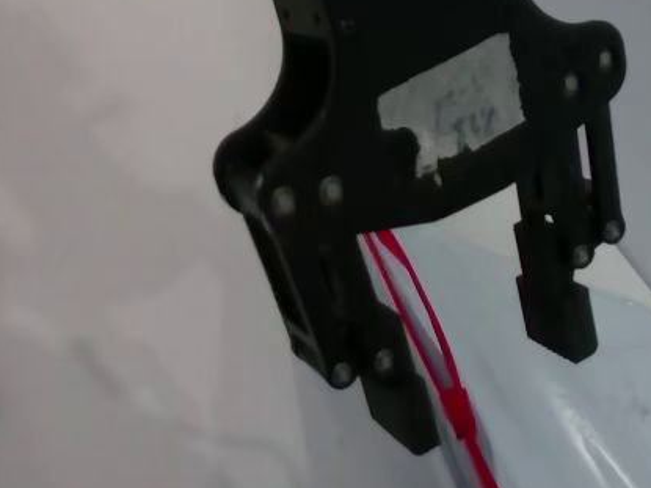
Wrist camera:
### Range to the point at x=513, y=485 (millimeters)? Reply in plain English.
362 mm.

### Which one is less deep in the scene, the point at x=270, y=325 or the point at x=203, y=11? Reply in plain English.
Should be the point at x=270, y=325.

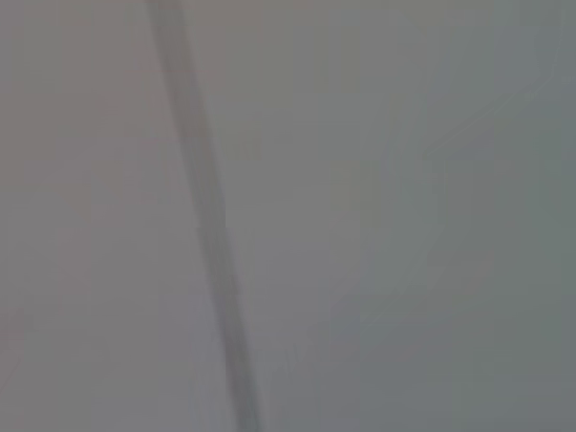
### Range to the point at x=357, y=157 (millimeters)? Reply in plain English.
354 mm.

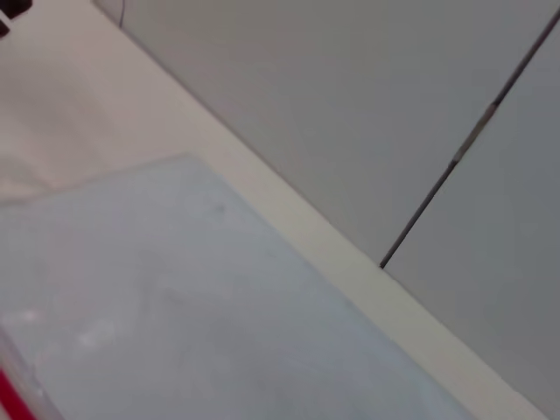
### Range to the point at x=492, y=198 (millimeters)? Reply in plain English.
381 mm.

